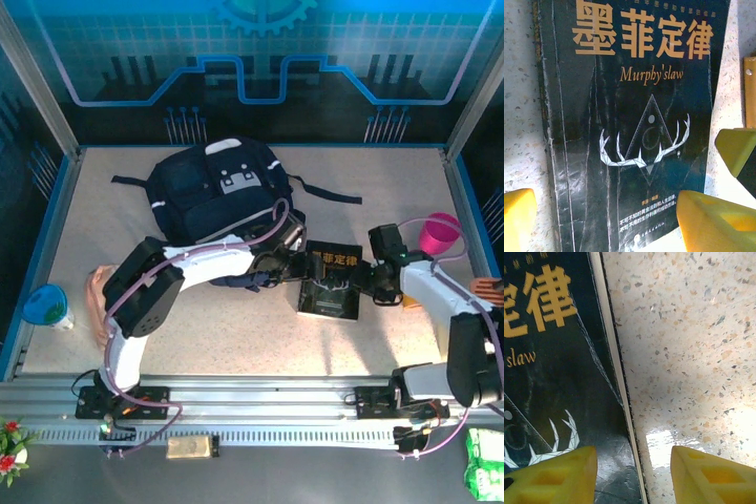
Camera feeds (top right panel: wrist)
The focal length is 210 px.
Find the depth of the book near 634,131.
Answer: 5.5 inches
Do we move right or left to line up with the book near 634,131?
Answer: right
